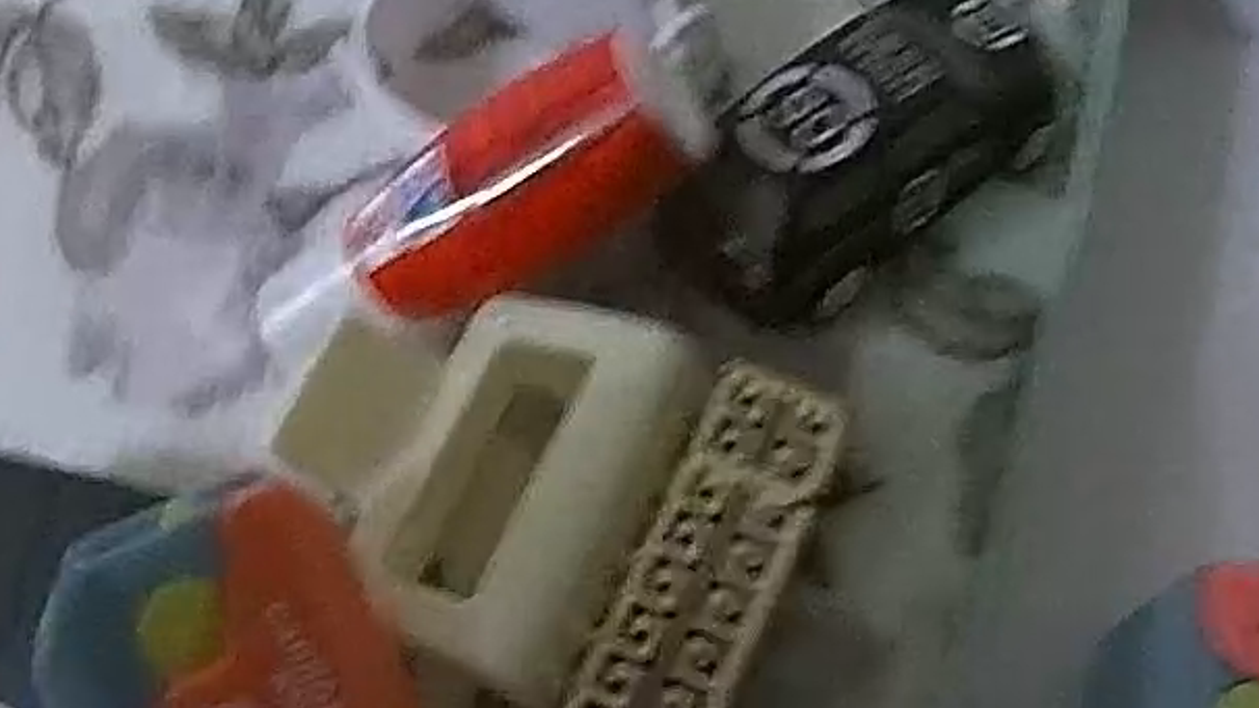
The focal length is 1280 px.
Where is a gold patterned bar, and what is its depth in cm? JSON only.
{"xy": [680, 659], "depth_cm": 16.6}
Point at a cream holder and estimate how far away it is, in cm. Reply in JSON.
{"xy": [499, 493], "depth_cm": 17.3}
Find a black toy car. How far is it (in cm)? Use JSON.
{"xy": [877, 150], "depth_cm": 18.1}
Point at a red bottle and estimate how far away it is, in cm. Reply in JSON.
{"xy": [520, 192], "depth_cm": 17.6}
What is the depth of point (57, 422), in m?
0.210
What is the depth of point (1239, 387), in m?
0.181
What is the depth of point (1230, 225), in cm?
19.1
